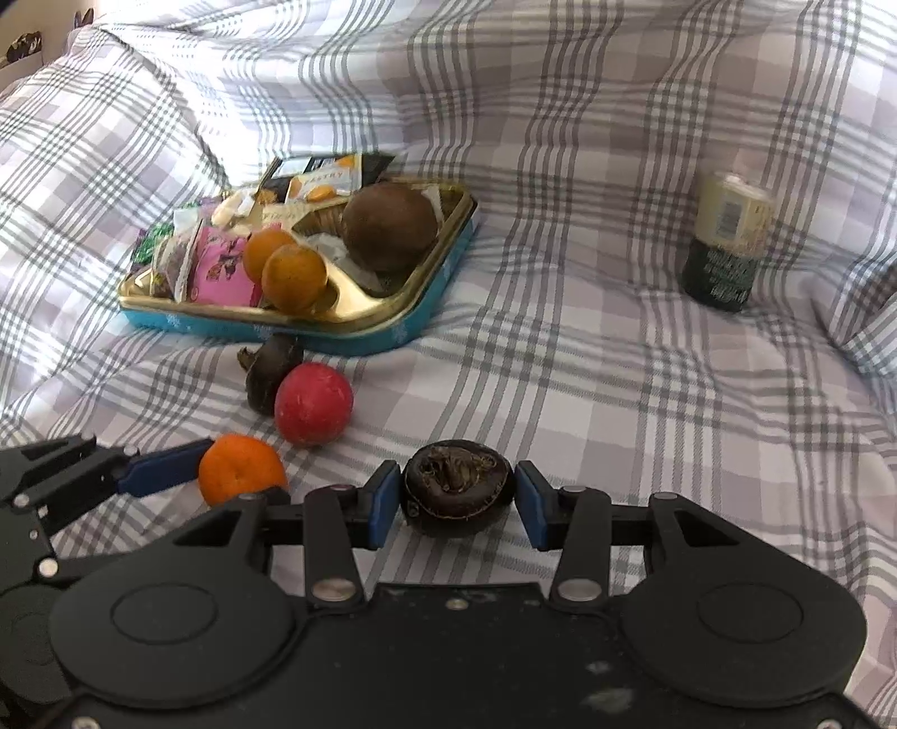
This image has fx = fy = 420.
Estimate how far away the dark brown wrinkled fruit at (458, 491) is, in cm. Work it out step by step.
Real span ≈ 3.1 cm
Opposite edges: (458, 440), (458, 536)
Span in the image = 536 - 440 = 96 px
Distance = focal length × real span / span in the image = 420 × 3.1 / 96 = 13.6 cm
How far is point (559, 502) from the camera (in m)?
0.097
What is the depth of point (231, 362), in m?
0.238
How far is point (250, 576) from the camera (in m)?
0.054
